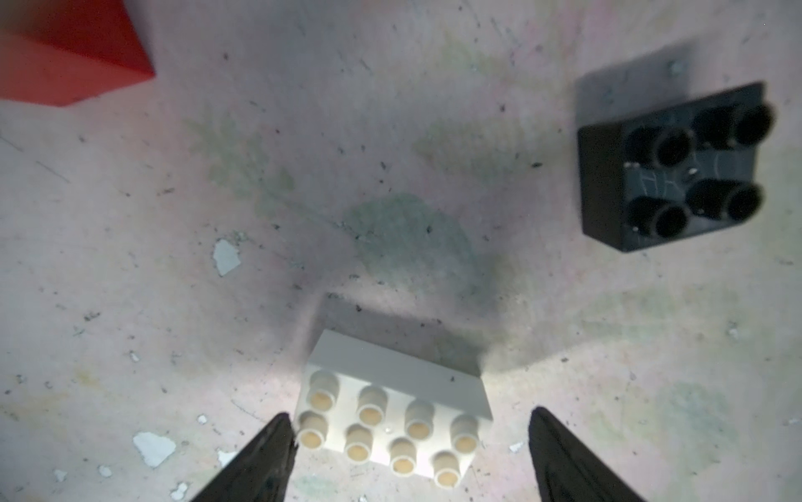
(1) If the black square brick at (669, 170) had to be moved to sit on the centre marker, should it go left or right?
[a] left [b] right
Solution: [a] left
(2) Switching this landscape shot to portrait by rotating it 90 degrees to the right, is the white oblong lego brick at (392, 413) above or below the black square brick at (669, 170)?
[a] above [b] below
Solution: [a] above
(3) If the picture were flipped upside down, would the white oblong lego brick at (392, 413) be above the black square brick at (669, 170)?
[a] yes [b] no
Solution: [a] yes
